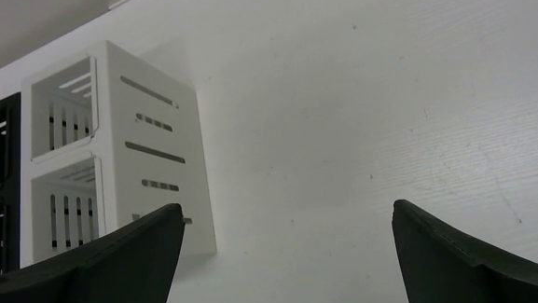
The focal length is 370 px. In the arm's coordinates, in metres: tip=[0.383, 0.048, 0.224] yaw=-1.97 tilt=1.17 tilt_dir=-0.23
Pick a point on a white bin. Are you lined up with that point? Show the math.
White bin: pixel (110, 133)
Going straight down, the gripper lands at: (379, 236)
Gap right in the image ~ -0.184 m
Gap up in the image ~ 0.080 m
Image right, in the arm's axes = (cos(yaw), sin(yaw)) = (cos(-1.97), sin(-1.97)) = (-0.389, -0.921)
Image up, in the arm's axes = (-sin(yaw), cos(yaw)) = (0.921, -0.389)
Move = gap right * image right + gap up * image up = -0.184 * (-0.389, -0.921) + 0.080 * (0.921, -0.389) = (0.145, 0.138) m
New position = tip + move = (0.383, 0.048) + (0.145, 0.138) = (0.528, 0.186) m
Distance to move = sqrt(0.145**2 + 0.138**2) = 0.200 m
Lined up (within 0.02 m)? 0.200 >= 0.02, so no
